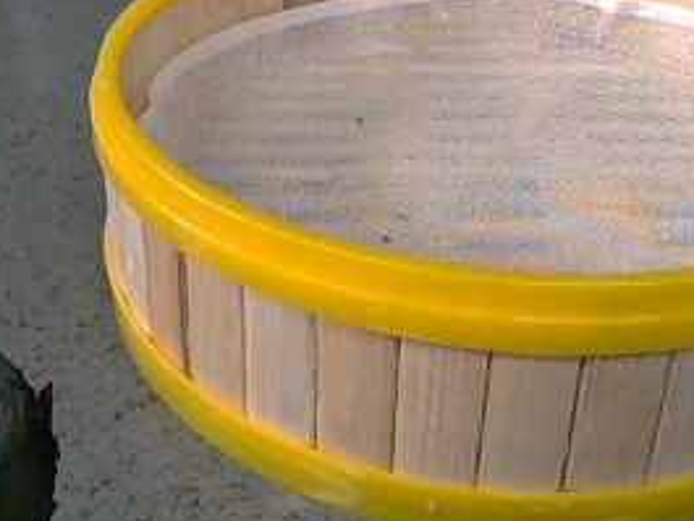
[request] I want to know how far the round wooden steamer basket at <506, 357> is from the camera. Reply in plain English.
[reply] The range from the camera to the round wooden steamer basket at <506, 357> is 19.7 centimetres.
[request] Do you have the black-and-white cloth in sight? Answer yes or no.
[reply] no
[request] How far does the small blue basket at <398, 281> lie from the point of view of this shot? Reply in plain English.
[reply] I can't find the small blue basket in this picture.
